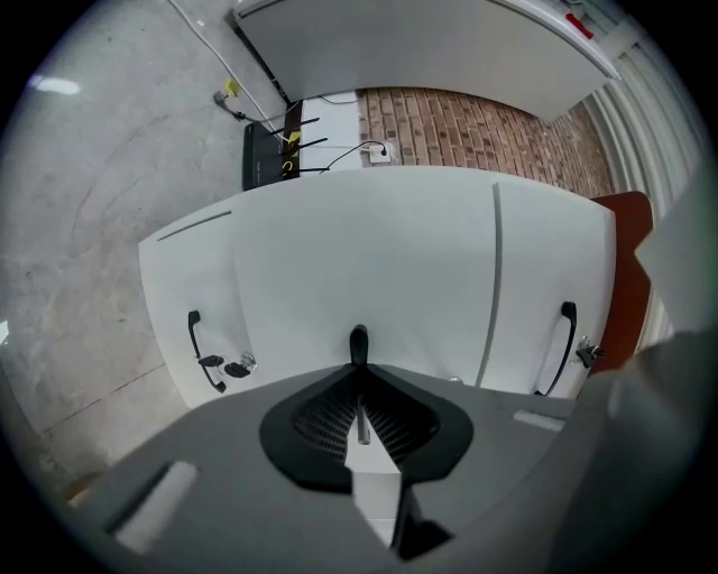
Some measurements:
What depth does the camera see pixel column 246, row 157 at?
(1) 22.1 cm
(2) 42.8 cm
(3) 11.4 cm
2
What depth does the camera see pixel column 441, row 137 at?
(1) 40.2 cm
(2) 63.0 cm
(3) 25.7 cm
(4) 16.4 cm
2
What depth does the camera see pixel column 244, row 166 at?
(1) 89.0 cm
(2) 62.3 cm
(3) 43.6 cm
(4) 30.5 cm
3
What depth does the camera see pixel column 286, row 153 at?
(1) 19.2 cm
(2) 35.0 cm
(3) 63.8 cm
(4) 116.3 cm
3
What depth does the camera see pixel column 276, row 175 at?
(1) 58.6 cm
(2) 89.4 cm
1
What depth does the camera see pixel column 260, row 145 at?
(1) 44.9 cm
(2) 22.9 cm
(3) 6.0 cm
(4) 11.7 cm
1
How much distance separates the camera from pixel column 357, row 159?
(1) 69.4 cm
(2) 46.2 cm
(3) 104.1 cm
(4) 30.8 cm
1
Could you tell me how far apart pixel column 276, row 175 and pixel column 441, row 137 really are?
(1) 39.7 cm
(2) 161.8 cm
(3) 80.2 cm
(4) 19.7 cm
3
